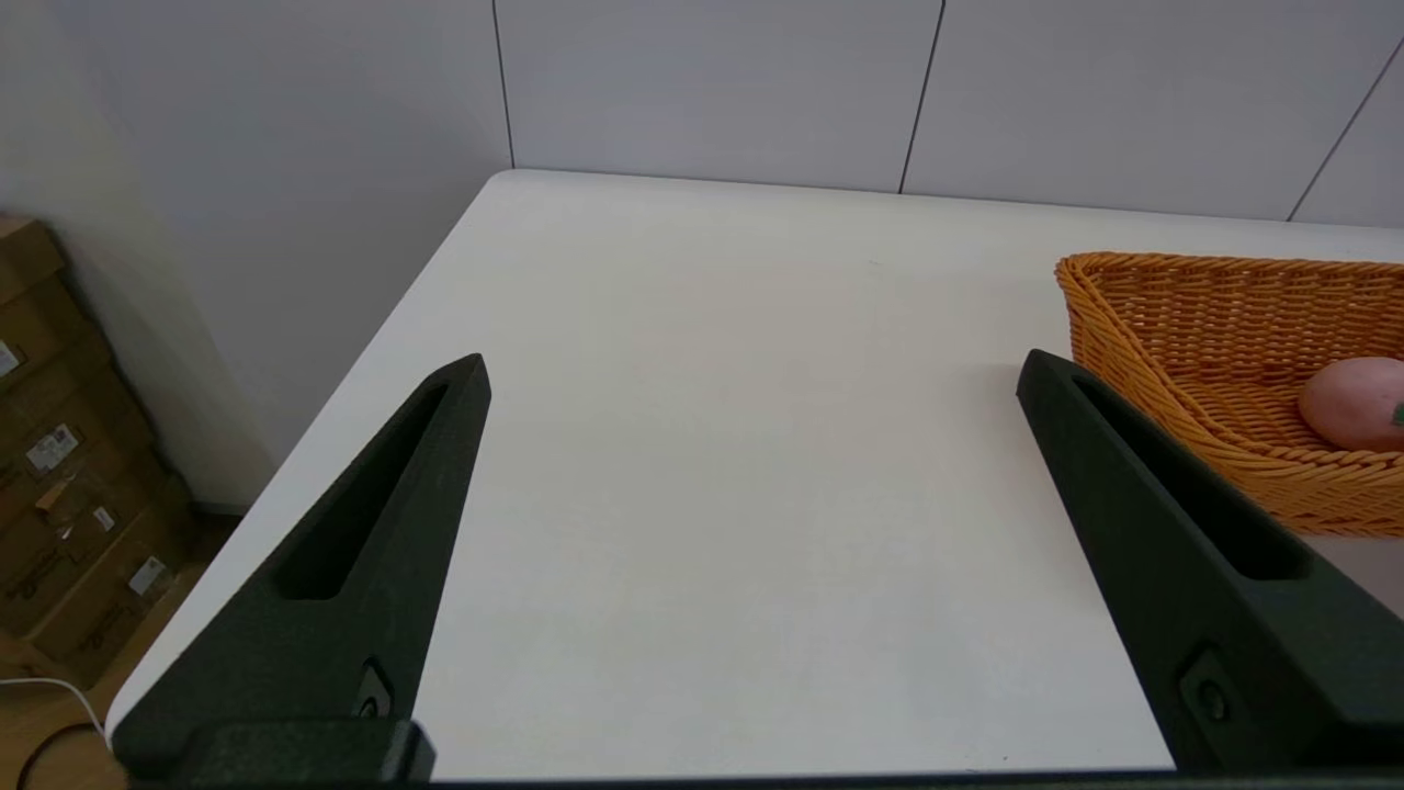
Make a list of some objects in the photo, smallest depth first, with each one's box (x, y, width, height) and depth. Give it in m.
- pink round fruit: [1299, 358, 105, 94], 0.426 m
- brown wicker basket: [1056, 252, 348, 285], 0.483 m
- brown cardboard box: [0, 276, 90, 116], 0.883 m
- brown cardboard box: [0, 329, 111, 119], 0.893 m
- brown cardboard box: [0, 368, 139, 155], 0.905 m
- brown cardboard box: [0, 452, 166, 182], 0.944 m
- brown cardboard box: [0, 410, 152, 114], 1.018 m
- brown cardboard box: [24, 476, 165, 209], 1.046 m

